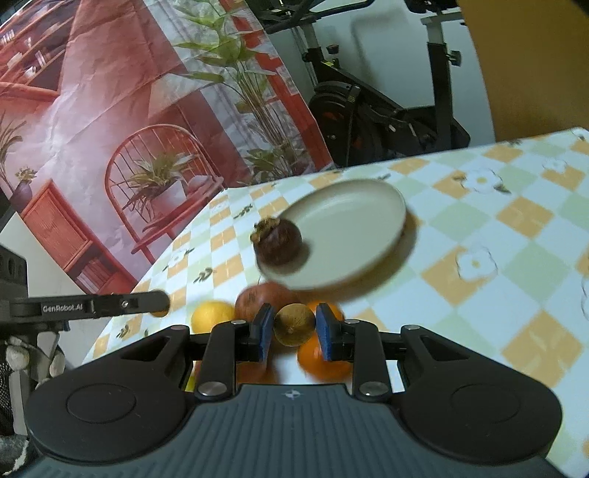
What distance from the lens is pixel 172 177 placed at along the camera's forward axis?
2.928ft

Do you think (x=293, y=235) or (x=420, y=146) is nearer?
(x=293, y=235)

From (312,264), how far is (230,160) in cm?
80.2

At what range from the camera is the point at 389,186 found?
313 millimetres

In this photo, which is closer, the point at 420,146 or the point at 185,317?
the point at 185,317

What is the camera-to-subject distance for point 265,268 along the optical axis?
1.051 feet

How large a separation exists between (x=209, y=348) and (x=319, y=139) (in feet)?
3.933

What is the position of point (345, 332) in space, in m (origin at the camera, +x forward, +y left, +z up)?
(0.098, -0.020, -0.034)

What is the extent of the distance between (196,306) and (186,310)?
1.9cm

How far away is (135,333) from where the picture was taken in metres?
0.384

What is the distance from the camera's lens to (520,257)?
18.0 centimetres

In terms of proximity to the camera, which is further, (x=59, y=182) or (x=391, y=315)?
(x=59, y=182)

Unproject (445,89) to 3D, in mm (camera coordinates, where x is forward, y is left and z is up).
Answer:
(663, -475, 474)

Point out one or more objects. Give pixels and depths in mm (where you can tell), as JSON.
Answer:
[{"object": "mangosteen", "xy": [279, 241], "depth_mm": 304}, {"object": "reddish apple", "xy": [263, 299]}, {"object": "printed backdrop", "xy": [110, 128], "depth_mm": 721}, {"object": "beige plate", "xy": [353, 224], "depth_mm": 328}, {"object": "yellow lemon", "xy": [211, 314], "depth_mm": 249}]

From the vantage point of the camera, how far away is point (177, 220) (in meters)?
0.945

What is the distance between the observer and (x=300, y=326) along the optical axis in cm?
12.6

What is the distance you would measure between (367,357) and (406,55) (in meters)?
1.227

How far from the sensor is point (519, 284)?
6.51 inches
